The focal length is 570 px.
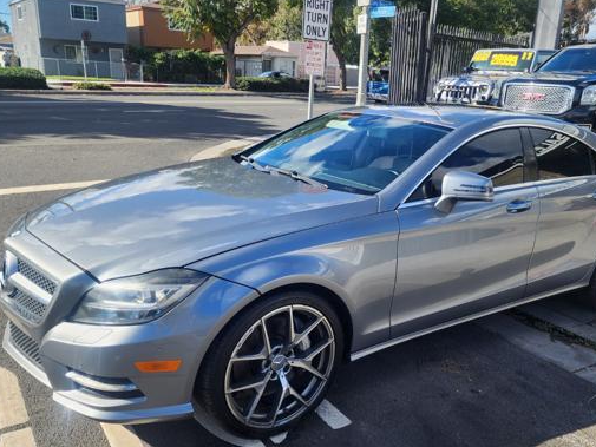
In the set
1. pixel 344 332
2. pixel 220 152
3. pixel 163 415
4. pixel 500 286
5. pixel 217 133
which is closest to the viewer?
pixel 163 415

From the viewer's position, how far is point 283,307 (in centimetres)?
262

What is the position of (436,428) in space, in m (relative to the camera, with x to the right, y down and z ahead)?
(0.72, 1.08, 2.91)

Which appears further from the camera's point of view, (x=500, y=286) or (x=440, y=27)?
(x=440, y=27)

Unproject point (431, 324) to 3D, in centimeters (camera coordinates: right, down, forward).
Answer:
(80, 61, 333)

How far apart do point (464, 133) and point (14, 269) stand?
8.50 ft

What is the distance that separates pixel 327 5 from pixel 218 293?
5981mm

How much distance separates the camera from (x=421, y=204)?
313cm

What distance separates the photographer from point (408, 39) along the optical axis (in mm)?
14644

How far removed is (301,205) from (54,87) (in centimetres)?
2687

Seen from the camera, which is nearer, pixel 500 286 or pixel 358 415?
pixel 358 415

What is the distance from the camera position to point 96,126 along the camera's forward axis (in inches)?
518

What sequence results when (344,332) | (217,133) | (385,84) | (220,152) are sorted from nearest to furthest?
1. (344,332)
2. (220,152)
3. (217,133)
4. (385,84)

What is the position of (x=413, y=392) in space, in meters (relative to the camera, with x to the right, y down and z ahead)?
(0.67, 0.98, 3.23)

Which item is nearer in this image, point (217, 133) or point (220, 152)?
point (220, 152)

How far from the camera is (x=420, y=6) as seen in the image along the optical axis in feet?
122

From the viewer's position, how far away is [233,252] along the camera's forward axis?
2.53m

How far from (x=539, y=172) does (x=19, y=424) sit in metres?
3.41

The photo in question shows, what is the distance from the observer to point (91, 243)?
8.76 feet

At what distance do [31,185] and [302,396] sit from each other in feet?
19.2

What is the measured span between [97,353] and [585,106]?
8.30m

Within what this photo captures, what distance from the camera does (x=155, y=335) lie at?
2.32 m

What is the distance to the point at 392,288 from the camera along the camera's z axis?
9.86ft
